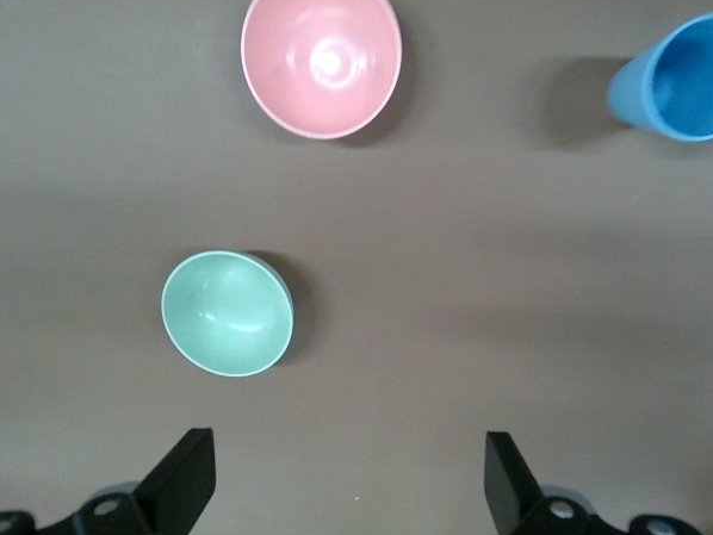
- Say the blue cup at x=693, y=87 is blown leftward. Does it drift toward the edge or the middle of the image?
A) the middle B) the edge
- A
- If someone accidentally deleted half the image and the blue cup survived, which half went, right or left?
A) right B) left
- B
